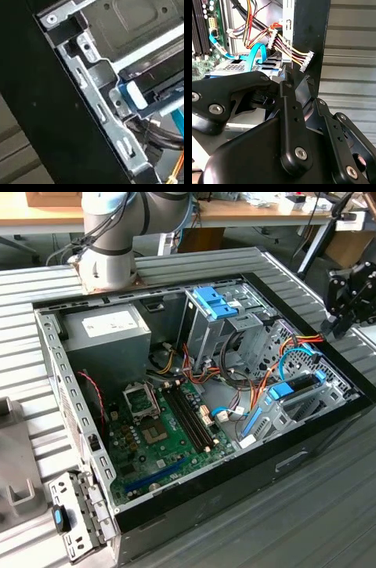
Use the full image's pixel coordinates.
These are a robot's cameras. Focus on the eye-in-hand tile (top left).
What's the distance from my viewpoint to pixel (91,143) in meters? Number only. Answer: 0.193
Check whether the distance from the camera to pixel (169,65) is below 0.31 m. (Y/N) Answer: Y
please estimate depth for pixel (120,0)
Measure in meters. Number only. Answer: 0.352
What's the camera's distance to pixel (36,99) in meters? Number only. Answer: 0.190
